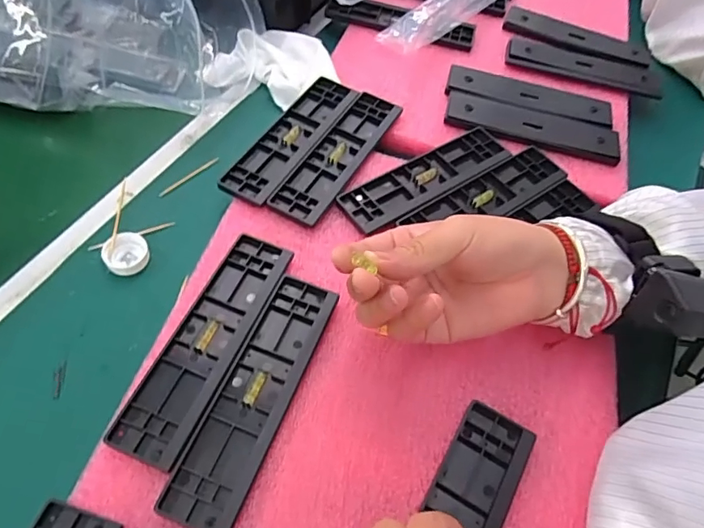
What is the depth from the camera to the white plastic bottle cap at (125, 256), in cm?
37.1
